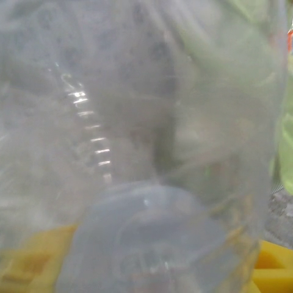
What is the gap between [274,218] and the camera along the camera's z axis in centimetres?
45.0

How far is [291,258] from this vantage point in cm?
6.4

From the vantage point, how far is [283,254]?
0.216 feet

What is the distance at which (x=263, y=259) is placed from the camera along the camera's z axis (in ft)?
0.224

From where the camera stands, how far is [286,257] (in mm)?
64

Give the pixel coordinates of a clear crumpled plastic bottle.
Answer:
[130,153]

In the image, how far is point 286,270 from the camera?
58mm

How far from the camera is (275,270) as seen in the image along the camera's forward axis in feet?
0.189
